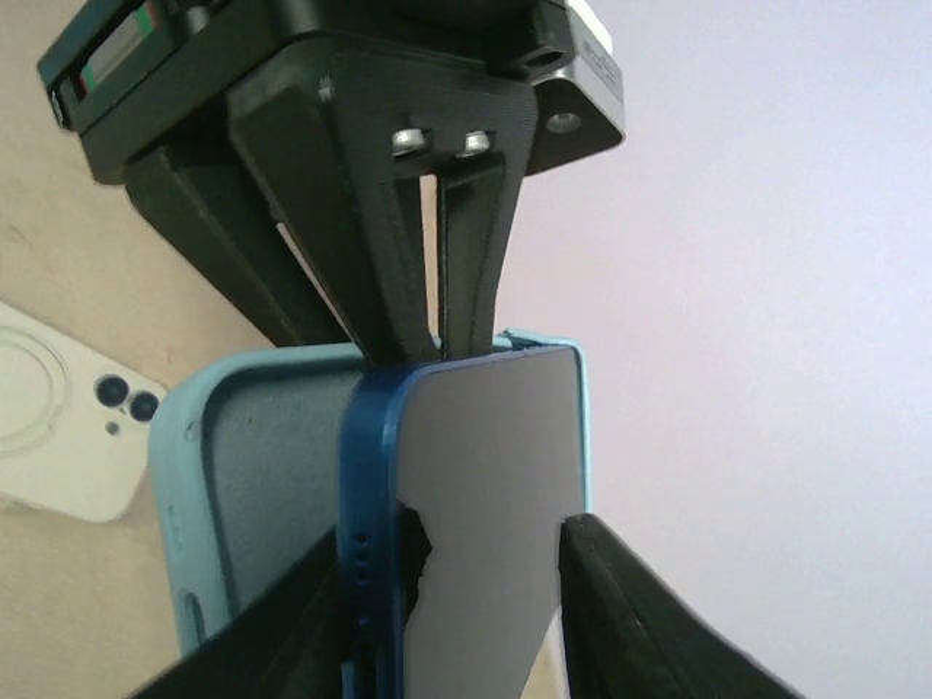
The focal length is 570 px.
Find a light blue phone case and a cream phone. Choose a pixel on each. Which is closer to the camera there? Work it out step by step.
Light blue phone case: at (243, 479), depth ≈ 8.4 cm
Cream phone: at (76, 411), depth ≈ 27.7 cm
Compare the depths: 8.4 < 27.7
Closer: light blue phone case
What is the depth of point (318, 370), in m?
0.10
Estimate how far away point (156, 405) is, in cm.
30.6
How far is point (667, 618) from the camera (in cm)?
6.3
